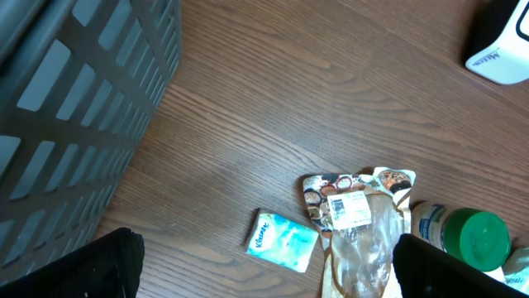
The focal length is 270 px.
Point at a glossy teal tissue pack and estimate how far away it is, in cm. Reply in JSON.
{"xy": [282, 240], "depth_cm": 31.0}
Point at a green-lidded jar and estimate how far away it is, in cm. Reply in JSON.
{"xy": [465, 231], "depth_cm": 28.9}
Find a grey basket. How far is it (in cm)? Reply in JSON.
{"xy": [91, 50], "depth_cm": 11.8}
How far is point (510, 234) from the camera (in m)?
0.399
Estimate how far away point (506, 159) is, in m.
0.407
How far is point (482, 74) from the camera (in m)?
0.401
